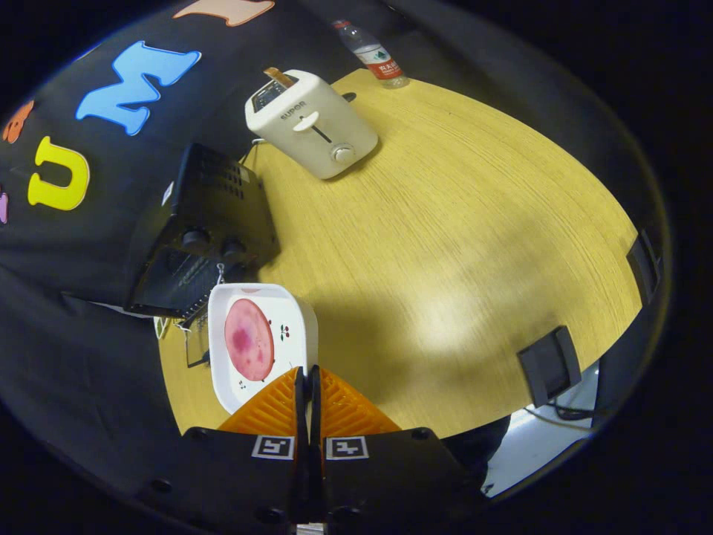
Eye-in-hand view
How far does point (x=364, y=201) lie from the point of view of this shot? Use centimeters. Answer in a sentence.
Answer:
The camera is separated from point (x=364, y=201) by 33.3 cm.
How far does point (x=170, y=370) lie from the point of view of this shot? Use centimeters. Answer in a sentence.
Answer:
The camera is separated from point (x=170, y=370) by 59.3 cm.
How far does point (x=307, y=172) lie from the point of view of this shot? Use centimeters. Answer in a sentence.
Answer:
The camera is separated from point (x=307, y=172) by 41.9 cm.
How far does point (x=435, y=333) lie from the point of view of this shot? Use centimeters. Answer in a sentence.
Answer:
The camera is separated from point (x=435, y=333) by 23.4 cm.
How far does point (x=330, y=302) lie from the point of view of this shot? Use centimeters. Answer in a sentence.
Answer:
The camera is separated from point (x=330, y=302) by 31.6 cm.
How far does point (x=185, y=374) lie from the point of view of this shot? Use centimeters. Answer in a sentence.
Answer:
The camera is separated from point (x=185, y=374) by 49.7 cm.
